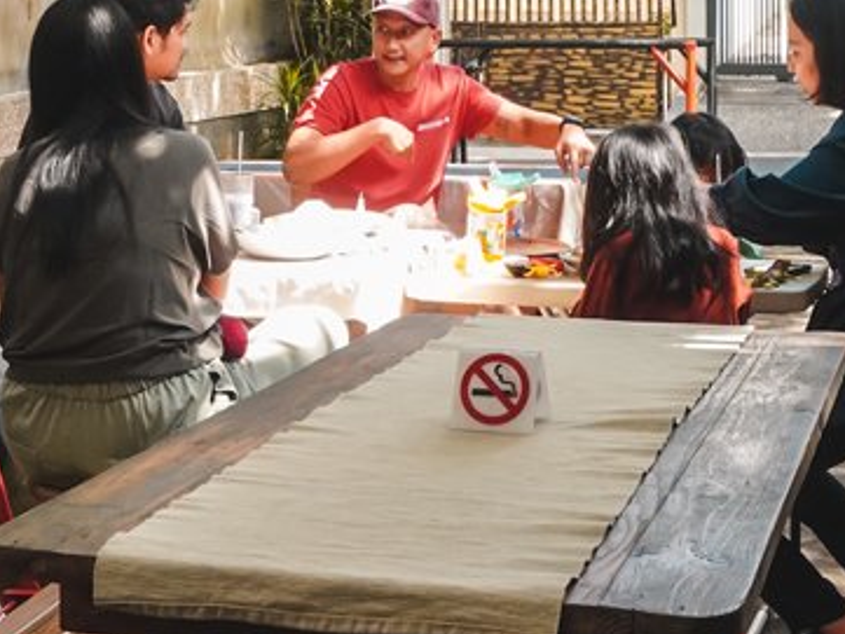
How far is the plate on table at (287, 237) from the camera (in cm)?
464.5
